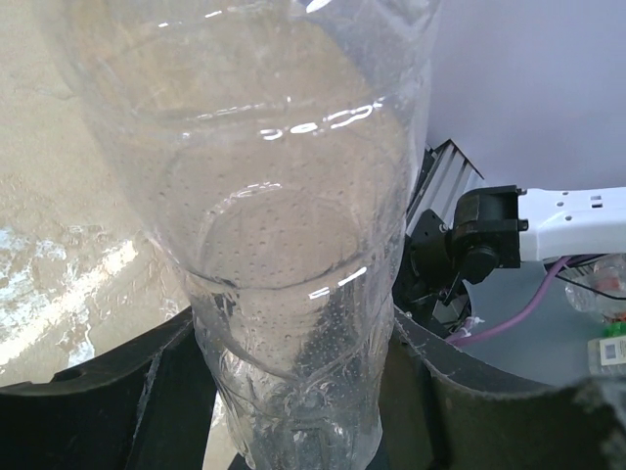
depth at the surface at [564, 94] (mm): 556
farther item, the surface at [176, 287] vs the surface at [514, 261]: surface at [514, 261]
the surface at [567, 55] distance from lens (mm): 523
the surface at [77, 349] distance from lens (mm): 271
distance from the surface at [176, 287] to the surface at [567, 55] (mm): 587
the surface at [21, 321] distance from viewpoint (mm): 259
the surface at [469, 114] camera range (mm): 639
